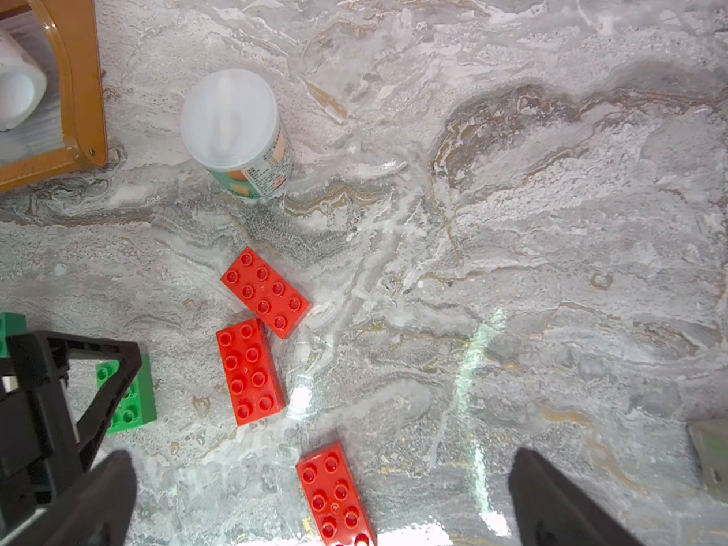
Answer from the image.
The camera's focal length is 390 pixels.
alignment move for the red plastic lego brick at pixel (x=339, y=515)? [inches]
0.5 in right and 6.5 in down, roughly.
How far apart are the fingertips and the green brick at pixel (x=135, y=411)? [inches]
The gap is 9.2 in.
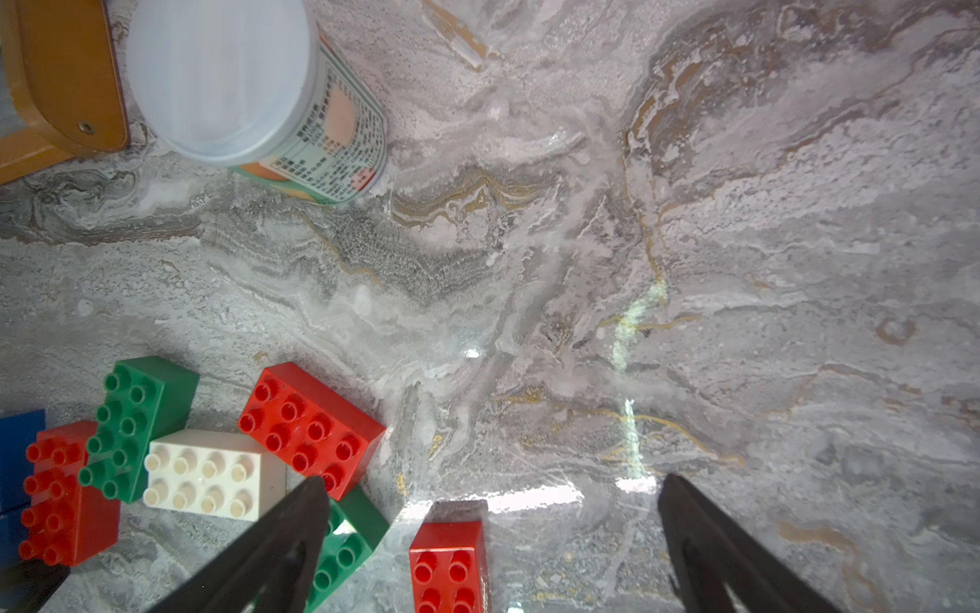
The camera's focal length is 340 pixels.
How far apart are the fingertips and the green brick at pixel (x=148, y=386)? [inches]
The gap is 7.6 in.
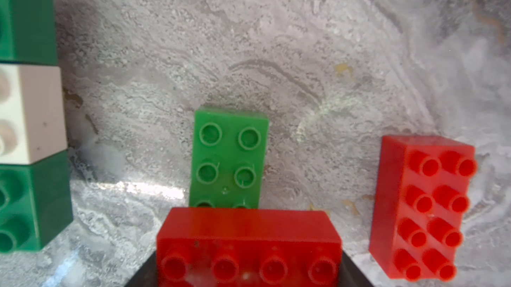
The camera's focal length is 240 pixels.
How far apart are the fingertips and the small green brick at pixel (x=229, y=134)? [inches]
The gap is 1.9 in.
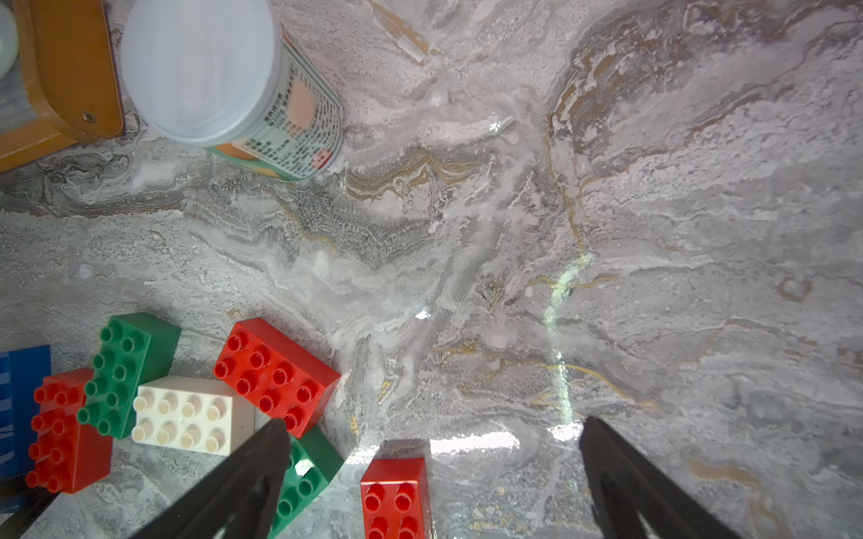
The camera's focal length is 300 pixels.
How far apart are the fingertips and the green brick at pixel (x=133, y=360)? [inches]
The gap is 7.9 in.
